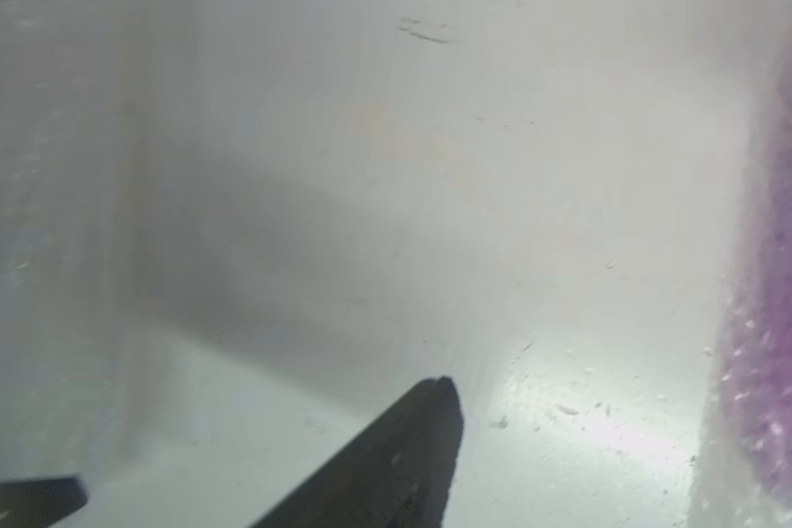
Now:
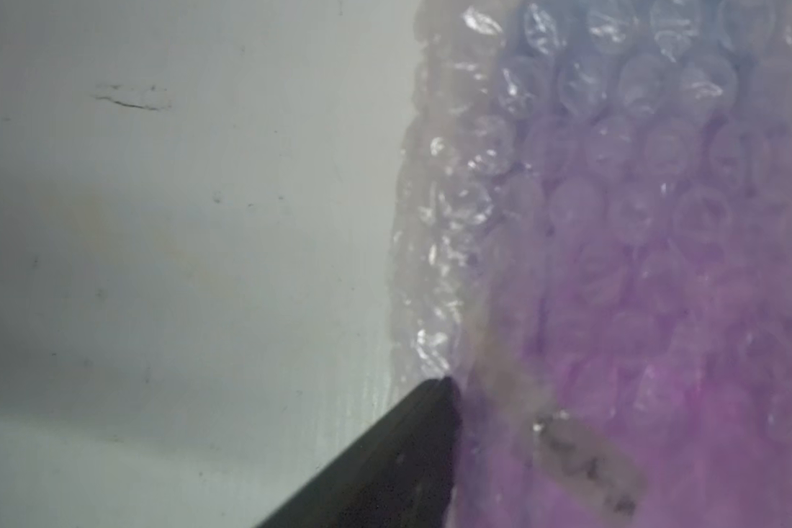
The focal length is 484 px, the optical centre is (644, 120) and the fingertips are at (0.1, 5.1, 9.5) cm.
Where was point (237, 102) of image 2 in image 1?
[506, 43]
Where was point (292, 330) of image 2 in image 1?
[523, 230]
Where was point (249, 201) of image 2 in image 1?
[504, 122]
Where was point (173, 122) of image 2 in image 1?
[454, 54]
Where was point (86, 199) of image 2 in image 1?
[378, 104]
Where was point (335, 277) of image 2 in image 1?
[564, 191]
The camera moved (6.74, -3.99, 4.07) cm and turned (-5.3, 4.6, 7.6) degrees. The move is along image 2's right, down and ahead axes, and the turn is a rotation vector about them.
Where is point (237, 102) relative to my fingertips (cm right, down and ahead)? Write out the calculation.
Same point in image 1: (506, 43)
Lens distortion: small
Corrected for the turn = (506, 43) rotated by (5.3, -4.6, -7.6) degrees = (448, 16)
Disparity in x = 448 - 237 = 211 px
Pixels from centre = 448 - 644 = -196 px
Depth = (focal length * move right - pixels from centre * move ahead) / disparity = (484 * 6.74 - (-196) * 4.07) / 211 = (3262.16 - (-797.72)) / 211 = 4059.88 / 211 = 19.2 cm
Right of the camera: about -16.3 cm
Down from the camera: about -0.7 cm
From the fingertips = (right, down, depth) - fingertips = (-16.3, -0.7, 19.2) - (0.1, 5.1, 9.5) = (-16.4, -5.8, 9.7) cm
Between the fingers? no
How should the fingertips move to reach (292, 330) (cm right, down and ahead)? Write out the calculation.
Same point in image 1: (523, 230)
Lens distortion: small
Corrected for the turn = (523, 230) rotated by (5.3, -4.6, -7.6) degrees = (496, 203)
Disparity in x = 496 - 292 = 204 px
Pixels from centre = 496 - 644 = -148 px
Depth = (focal length * move right - pixels from centre * move ahead) / disparity = (484 * 6.74 - (-148) * 4.07) / 204 = (3262.16 - (-602.36)) / 204 = 3864.52 / 204 = 18.9 cm
Right of the camera: about -13.9 cm
Down from the camera: about 7.7 cm
From the fingertips = (right, down, depth) - fingertips = (-13.9, 7.7, 18.9) - (0.1, 5.1, 9.5) = (-14.0, 2.6, 9.4) cm
Between the fingers? no
